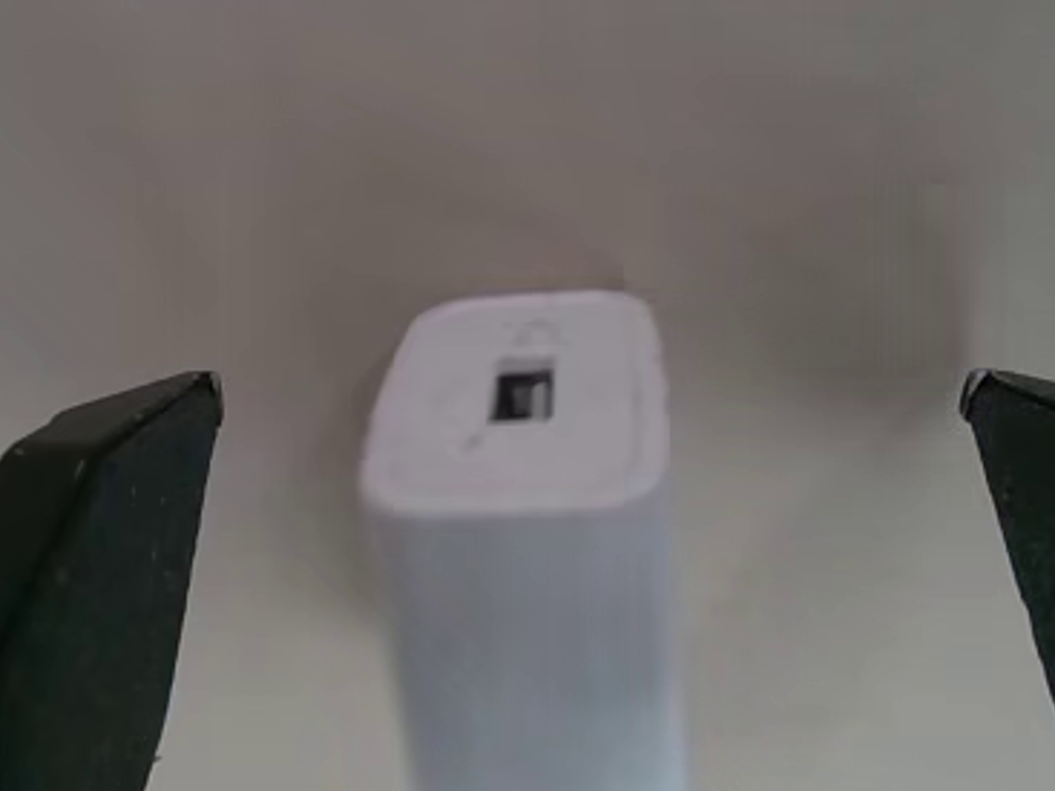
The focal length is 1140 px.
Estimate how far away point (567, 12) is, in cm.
10.0
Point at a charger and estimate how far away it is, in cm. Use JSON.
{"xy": [527, 611], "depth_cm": 8.4}
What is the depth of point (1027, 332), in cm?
10.9
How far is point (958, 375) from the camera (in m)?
0.11
